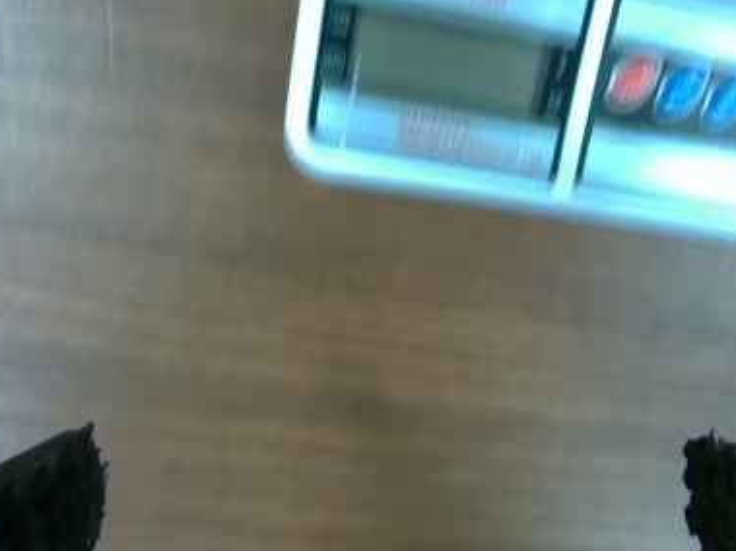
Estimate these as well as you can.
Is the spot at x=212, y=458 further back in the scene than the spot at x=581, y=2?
Yes
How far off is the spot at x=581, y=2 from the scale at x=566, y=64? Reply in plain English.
The distance is about 1.6 cm.
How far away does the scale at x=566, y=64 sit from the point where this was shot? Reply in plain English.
About 16.1 cm from the camera.
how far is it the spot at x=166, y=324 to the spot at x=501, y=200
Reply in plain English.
Estimated: 10.3 cm.
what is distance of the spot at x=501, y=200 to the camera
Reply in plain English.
It's 18.5 cm away.
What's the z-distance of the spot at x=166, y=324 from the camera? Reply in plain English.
Close to 18.2 cm.
